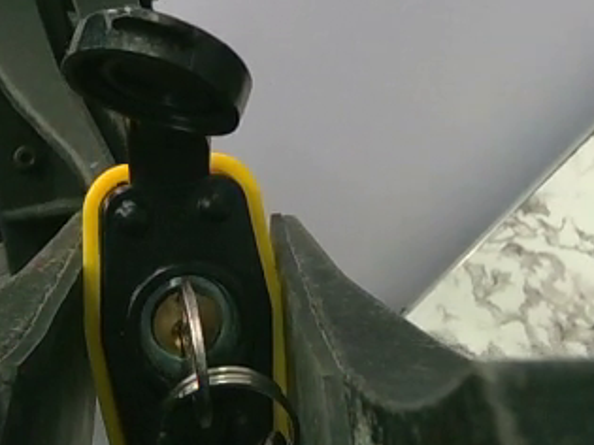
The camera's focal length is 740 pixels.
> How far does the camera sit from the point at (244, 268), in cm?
About 12.5 centimeters.
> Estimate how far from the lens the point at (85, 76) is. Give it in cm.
About 11.4 centimeters.
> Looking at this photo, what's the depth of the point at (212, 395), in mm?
About 115 millimeters.
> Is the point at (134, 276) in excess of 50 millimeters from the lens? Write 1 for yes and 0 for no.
1
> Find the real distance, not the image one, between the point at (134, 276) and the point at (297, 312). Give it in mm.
About 30 millimeters.
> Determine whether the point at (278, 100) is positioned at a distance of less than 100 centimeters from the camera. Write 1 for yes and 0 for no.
1
